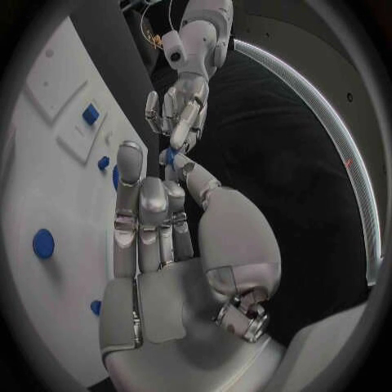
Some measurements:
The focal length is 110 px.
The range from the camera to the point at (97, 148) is 0.130 m.
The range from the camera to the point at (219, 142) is 0.789 m.
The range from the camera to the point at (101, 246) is 0.114 m.
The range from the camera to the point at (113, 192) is 0.158 m.
